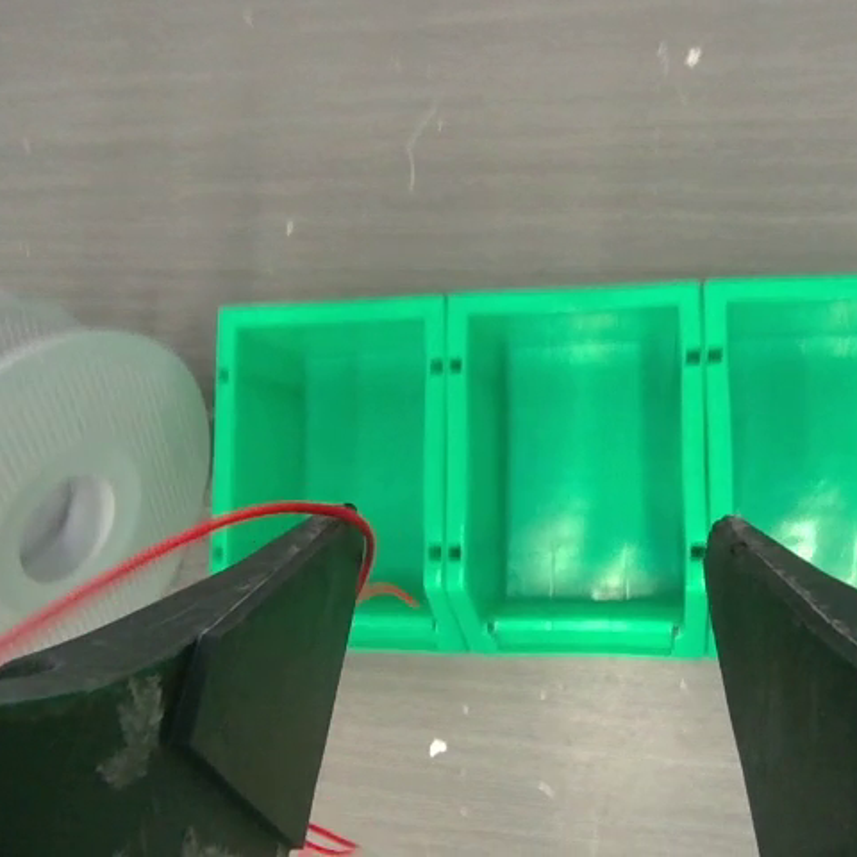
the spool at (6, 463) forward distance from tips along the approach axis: 0.115 metres
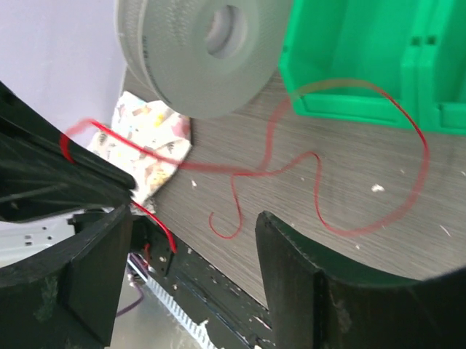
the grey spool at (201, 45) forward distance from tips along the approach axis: 0.233 metres
